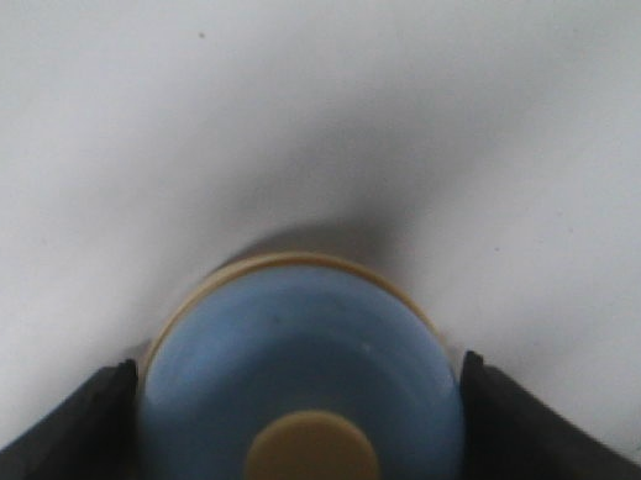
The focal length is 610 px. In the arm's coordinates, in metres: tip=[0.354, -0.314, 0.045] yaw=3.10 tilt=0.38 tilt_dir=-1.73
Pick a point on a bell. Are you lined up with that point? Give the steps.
Bell: pixel (272, 357)
Spot straight below the gripper: (295, 444)
Offset right in the picture ~ -0.006 m
Offset up in the picture ~ 0.020 m
Picture right, in the arm's axes = (cos(yaw), sin(yaw)) = (cos(3.10), sin(3.10)) = (-0.999, 0.042)
Picture up, in the arm's axes = (-sin(yaw), cos(yaw)) = (-0.042, -0.999)
Move = offset right * picture right + offset up * picture up = -0.006 * (-0.999, 0.042) + 0.020 * (-0.042, -0.999) = (0.005, -0.020) m
Target = tip + move = (0.354, -0.314) + (0.005, -0.020) = (0.359, -0.334) m
Length of the move = sqrt(0.005**2 + (-0.020)**2) = 0.021 m
Lined up (within 0.02 m)? 0.021 >= 0.02, so no
